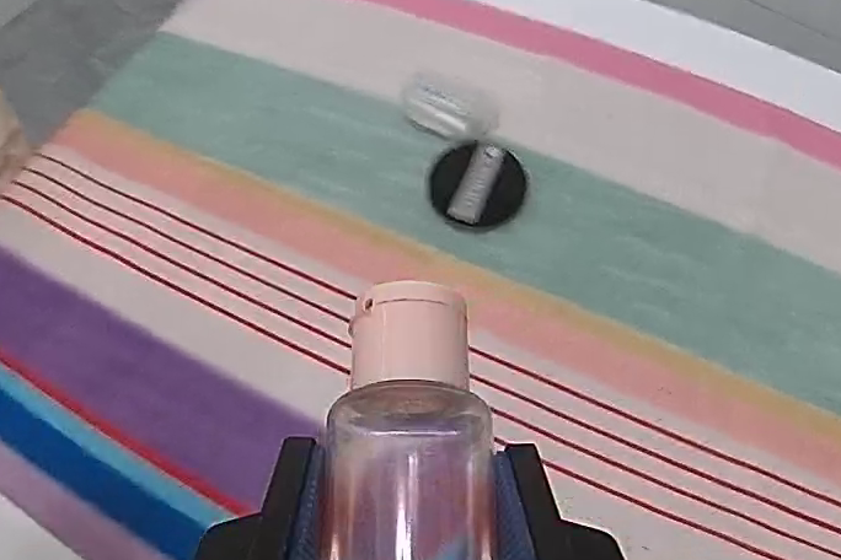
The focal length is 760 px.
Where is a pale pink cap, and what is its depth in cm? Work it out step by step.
Pixel: (406, 329)
Edges: (352, 334), (467, 334)
Span in the image = 467 − 352 = 115 px
True span ≈ 1.9 cm
Depth = focal length × true span / span in the image = 760 × 1.9 / 115 = 12.6 cm
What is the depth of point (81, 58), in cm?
118.9
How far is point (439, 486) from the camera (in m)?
0.110
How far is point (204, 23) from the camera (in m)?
0.496
